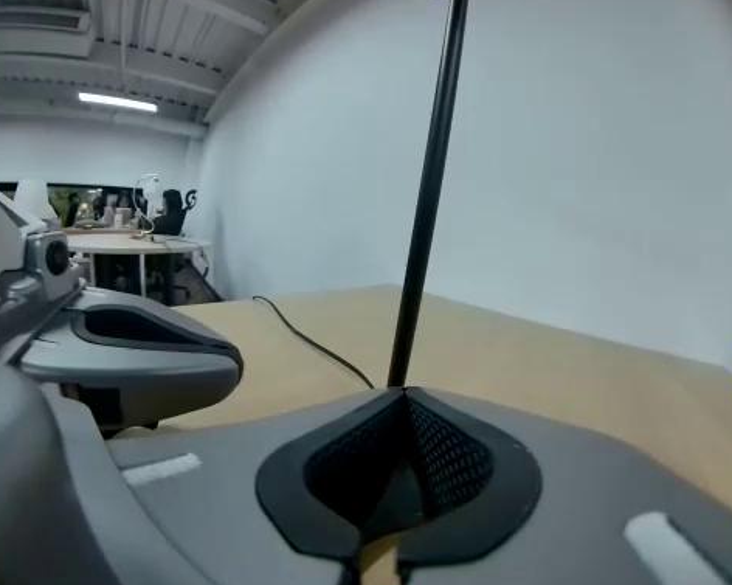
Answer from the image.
**Nearer to camera: the spot at column 590, row 213, or the pole near column 433, row 162? Format: JSON**
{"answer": "pole near column 433, row 162"}

**Where along the depth axis is the spot at column 331, row 325, counting from the camera (m)? Round it. Format: JSON**
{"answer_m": 0.39}

**Which one's further back, the spot at column 315, row 384 or the spot at column 197, row 340? Format: JSON**
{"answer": "spot at column 315, row 384"}

**Which lies at the greater depth: the spot at column 408, row 123 or the spot at column 568, row 306? Format: JSON**
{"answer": "spot at column 408, row 123"}

